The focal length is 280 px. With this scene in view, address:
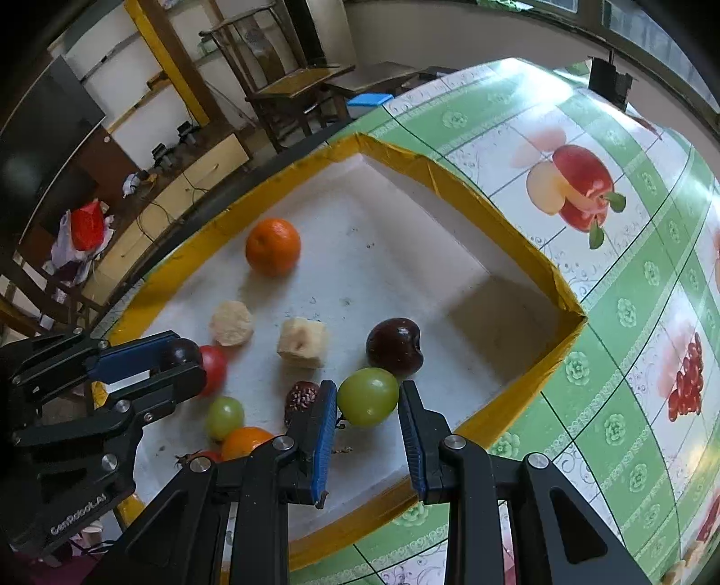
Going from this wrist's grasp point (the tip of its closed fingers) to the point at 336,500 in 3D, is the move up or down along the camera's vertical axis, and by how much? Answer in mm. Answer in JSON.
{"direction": "down", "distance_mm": 63}

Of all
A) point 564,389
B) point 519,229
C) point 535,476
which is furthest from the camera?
point 519,229

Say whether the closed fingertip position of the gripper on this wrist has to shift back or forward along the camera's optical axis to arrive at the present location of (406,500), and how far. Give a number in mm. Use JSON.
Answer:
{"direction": "back", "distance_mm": 41}

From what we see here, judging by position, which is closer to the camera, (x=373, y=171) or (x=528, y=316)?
(x=528, y=316)

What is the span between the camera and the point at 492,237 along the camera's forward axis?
12.9 centimetres

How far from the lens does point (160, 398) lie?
0.096 metres

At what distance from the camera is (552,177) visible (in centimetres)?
15.0

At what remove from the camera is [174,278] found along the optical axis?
0.166 meters

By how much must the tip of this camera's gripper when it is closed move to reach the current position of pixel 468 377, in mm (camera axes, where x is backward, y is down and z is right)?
(-10, -5, 56)

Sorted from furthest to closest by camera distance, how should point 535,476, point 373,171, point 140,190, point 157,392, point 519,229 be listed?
point 140,190 → point 373,171 → point 519,229 → point 157,392 → point 535,476

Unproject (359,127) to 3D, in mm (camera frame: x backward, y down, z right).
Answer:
(-190, -158, -2)

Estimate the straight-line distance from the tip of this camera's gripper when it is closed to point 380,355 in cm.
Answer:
2.1

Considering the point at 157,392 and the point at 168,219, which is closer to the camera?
the point at 157,392

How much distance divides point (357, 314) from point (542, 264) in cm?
10.3

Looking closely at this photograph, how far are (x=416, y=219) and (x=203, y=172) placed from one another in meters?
1.585

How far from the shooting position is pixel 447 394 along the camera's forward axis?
5.44 inches

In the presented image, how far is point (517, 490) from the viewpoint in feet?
0.204

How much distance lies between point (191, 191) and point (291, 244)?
1.587 metres

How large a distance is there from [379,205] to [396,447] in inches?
5.94

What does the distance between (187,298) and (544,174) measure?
0.949ft

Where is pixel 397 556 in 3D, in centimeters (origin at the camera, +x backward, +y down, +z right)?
(-11.2, 13.3, 2.0)

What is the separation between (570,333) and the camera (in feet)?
0.329

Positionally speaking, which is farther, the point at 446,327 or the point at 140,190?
the point at 140,190

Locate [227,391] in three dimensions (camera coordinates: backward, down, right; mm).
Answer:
(-160, 46, -87)

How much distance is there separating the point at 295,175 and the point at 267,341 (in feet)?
0.373

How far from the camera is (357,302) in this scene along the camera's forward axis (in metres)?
0.162

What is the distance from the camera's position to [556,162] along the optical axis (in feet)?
0.486
